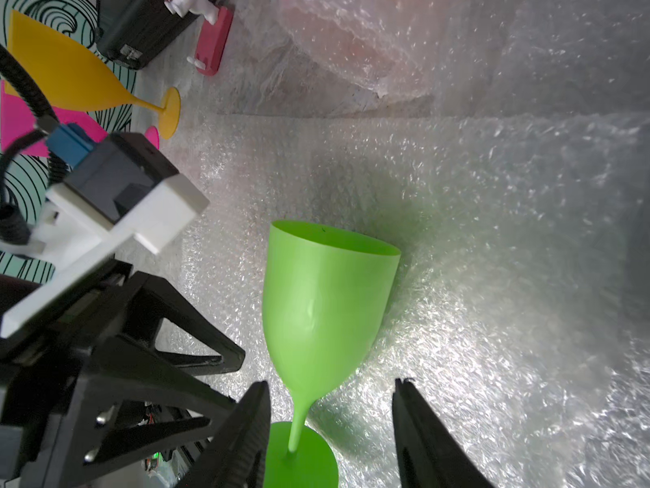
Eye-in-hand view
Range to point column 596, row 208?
approximately 0.131 m
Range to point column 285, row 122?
approximately 0.261 m
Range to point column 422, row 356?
approximately 0.178 m
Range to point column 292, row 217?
approximately 0.252 m
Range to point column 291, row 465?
approximately 0.167 m
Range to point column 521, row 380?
approximately 0.147 m
